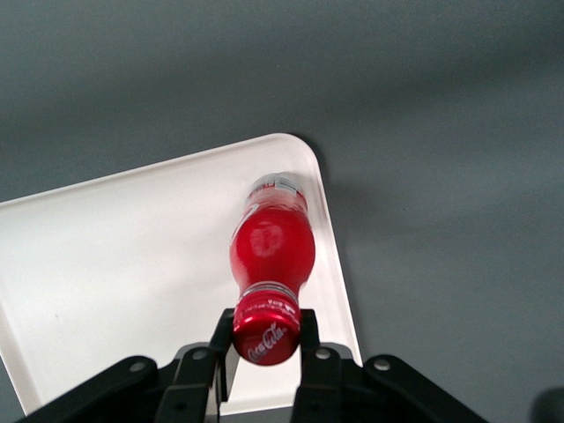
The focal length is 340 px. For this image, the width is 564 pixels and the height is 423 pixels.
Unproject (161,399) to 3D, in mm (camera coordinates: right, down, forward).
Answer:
(-29, 44, 80)

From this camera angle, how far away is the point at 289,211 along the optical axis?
0.20 m

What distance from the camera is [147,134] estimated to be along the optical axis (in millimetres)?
304

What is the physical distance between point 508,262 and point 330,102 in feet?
0.70

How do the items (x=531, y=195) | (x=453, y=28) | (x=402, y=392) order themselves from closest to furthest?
1. (x=402, y=392)
2. (x=453, y=28)
3. (x=531, y=195)

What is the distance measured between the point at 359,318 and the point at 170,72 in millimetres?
282

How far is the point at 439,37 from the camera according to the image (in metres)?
0.27

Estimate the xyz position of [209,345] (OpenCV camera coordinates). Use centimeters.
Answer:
(-2.7, 4.7, 11.9)

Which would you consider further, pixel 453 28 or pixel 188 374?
pixel 453 28

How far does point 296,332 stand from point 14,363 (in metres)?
0.40

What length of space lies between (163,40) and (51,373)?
1.200 ft

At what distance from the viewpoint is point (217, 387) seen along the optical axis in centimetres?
11.2

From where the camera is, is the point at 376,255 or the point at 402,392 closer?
the point at 402,392

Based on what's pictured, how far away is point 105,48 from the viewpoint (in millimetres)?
292

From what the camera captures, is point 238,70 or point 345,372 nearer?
point 345,372

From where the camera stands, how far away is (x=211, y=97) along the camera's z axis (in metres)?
0.29

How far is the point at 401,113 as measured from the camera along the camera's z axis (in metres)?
0.28

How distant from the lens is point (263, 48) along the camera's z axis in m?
0.28

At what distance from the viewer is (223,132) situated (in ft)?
0.98

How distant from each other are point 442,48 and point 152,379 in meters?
0.30

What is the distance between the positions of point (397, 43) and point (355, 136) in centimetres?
8.0

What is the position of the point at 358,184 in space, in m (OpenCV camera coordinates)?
(0.063, -0.024, 0.298)

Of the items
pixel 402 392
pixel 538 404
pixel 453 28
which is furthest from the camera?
pixel 538 404
